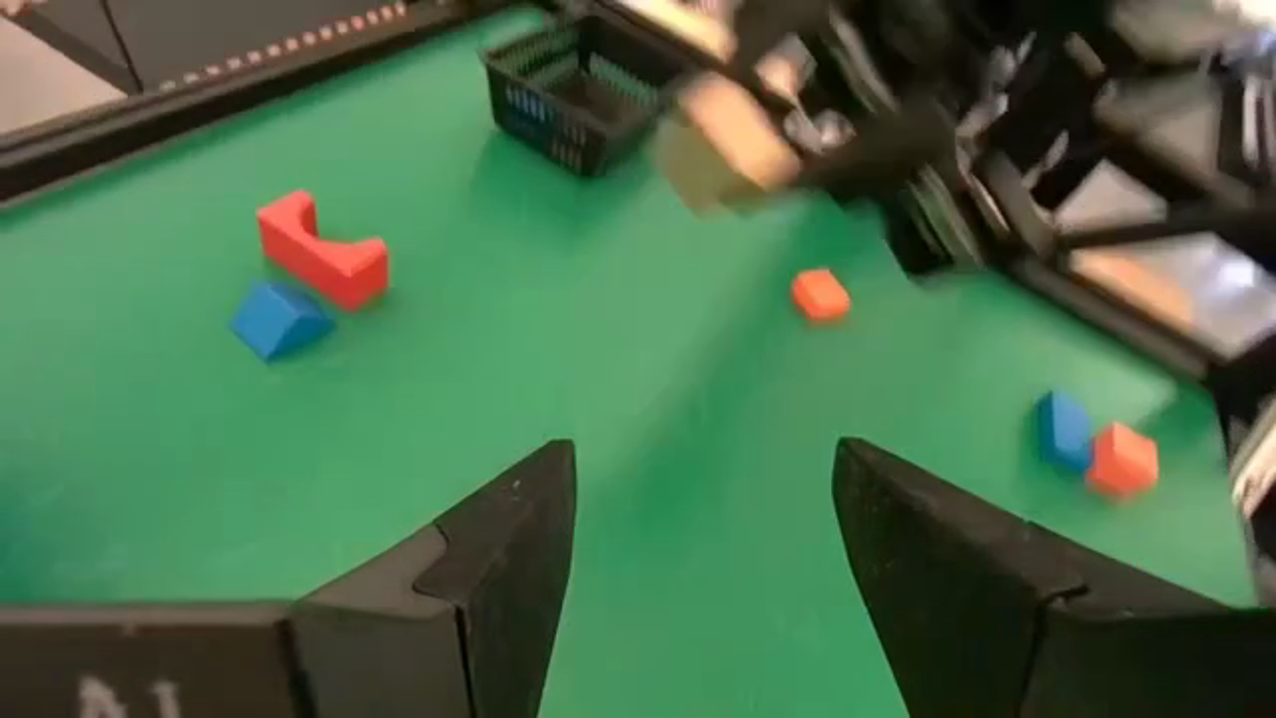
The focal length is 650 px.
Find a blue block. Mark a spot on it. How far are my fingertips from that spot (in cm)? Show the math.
Where the fingertips would meet: pixel (703, 479), depth ≈ 11.0 cm
Blue block: pixel (282, 322), depth ≈ 30.9 cm
Forward = object depth − fingertip depth = 30.9 − 11.0 = 19.9 cm
Right of the fingertips ≈ -18.4 cm
Down from the fingertips ≈ -4.0 cm
Total distance = √(forward² + right² + down²) = √(19.9² + (-18.4)² + (-4.0)²) = 27.4 cm
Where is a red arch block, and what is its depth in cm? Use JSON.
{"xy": [343, 270], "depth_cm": 32.2}
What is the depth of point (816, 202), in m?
0.55
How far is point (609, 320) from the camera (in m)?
0.40
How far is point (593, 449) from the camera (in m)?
0.34
